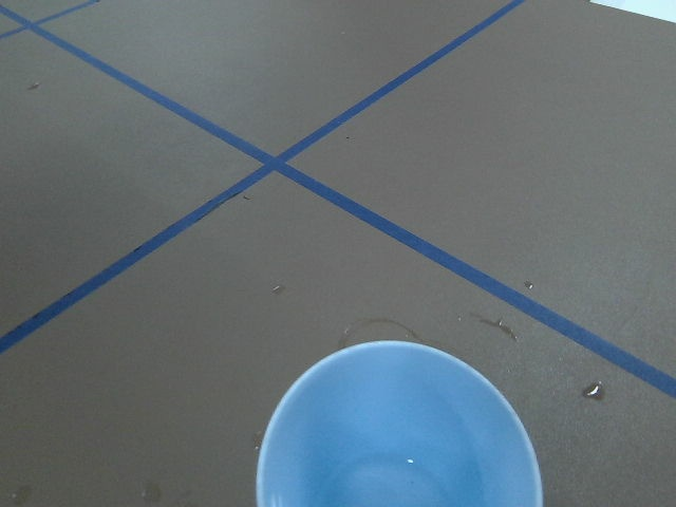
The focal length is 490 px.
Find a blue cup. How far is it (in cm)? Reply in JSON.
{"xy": [391, 423], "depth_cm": 18.3}
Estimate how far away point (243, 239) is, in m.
0.304
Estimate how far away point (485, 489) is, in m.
0.159
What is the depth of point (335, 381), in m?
0.164
